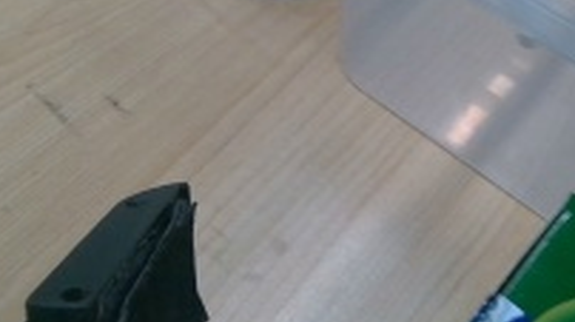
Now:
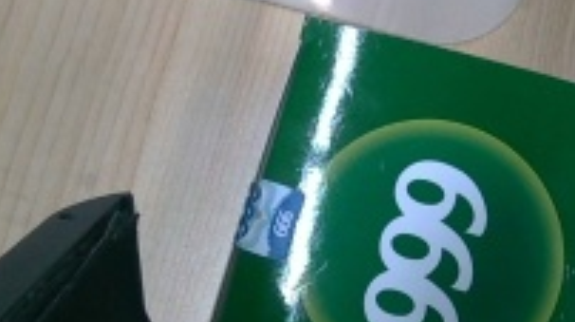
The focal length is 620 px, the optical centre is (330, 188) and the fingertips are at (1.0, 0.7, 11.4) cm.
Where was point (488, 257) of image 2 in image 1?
out of view
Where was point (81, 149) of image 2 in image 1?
[285, 219]
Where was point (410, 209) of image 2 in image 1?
out of view
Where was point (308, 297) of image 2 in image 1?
out of view
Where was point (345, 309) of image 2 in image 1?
out of view
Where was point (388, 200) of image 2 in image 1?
out of view
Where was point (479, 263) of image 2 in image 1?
out of view
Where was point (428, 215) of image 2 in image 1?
out of view
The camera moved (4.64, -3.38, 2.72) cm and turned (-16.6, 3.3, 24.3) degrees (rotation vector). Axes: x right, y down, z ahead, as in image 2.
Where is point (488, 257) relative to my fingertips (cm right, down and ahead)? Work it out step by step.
Same point in image 1: out of view, so can't triangulate
Depth ≈ 12.4 cm
Right of the camera = (x - centre x) * depth / focal length = (488 - 330) * 12.4 / 620 = 3.2 cm
Down from the camera = (y - centre y) * depth / focal length = (257 - 188) * 12.4 / 620 = 1.4 cm
From the fingertips = (right, down, depth) - fingertips = (3.2, 1.4, 12.4) - (1.0, 0.7, 11.4) = (2.2, 0.7, 1.0) cm
If I closed now, would that point be between the fingertips? maybe
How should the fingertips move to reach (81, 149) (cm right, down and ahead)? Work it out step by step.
Same point in image 1: (285, 219)
Lens distortion: small
Corrected for the turn = (285, 219) rotated by (16.6, -3.3, -24.3) degrees = (227, 66)
Shift in x = 227 - 81 = 146 px
Pixels from centre = 227 - 330 = -103 px
Depth = (focal length * move right - pixels from centre * move ahead) / shift = (620 * 4.64 - (-103) * 2.72) / 146 = (2876.8 - (-280.16)) / 146 = 3156.96 / 146 = 21.6 cm
Right of the camera = (x - centre x) * depth / focal length = (81 - 330) * 21.6 / 620 = -8.7 cm
Down from the camera = (y - centre y) * depth / focal length = (149 - 188) * 21.6 / 620 = -1.4 cm
From the fingertips = (right, down, depth) - fingertips = (-8.7, -1.4, 21.6) - (1.0, 0.7, 11.4) = (-9.7, -2.1, 10.2) cm
If I closed now, would that point be between the fingertips? no
